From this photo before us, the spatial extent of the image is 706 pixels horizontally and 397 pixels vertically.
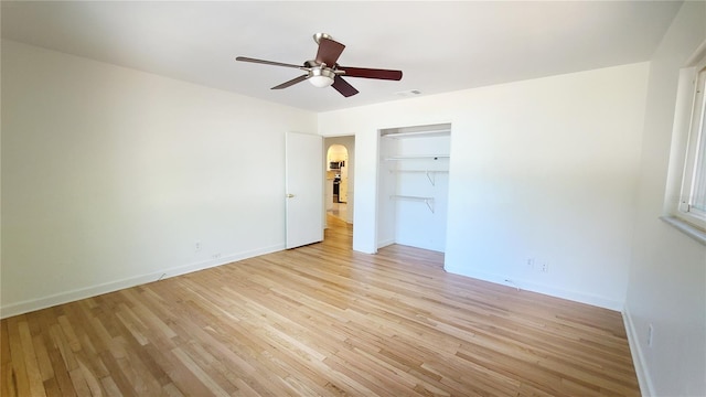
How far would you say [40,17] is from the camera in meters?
2.14

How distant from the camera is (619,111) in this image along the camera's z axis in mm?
2832

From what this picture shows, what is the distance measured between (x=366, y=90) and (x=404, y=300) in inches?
107

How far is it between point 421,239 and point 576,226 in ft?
8.31

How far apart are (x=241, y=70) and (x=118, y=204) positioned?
6.82ft

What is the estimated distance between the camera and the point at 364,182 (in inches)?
192

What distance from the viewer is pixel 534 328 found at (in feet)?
8.54

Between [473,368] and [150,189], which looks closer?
[473,368]

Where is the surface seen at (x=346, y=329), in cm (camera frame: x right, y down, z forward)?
(-5, 118, 255)

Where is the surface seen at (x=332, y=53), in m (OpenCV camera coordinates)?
(-0.15, -1.03, 2.01)

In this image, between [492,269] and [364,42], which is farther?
[492,269]

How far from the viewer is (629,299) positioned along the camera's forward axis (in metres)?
2.69

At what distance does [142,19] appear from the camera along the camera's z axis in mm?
2131

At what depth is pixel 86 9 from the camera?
6.64 feet

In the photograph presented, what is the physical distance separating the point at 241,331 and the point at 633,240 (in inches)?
149

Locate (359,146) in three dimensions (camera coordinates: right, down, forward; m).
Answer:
(0.10, -0.90, 4.88)

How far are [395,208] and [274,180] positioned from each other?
7.82ft

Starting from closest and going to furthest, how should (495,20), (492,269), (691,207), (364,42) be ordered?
1. (691,207)
2. (495,20)
3. (364,42)
4. (492,269)

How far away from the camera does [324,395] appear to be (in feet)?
5.89

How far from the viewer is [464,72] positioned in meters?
3.07

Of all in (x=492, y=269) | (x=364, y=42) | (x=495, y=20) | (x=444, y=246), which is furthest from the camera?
(x=444, y=246)

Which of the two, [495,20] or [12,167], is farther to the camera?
[12,167]

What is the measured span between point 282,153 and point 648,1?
4443 millimetres
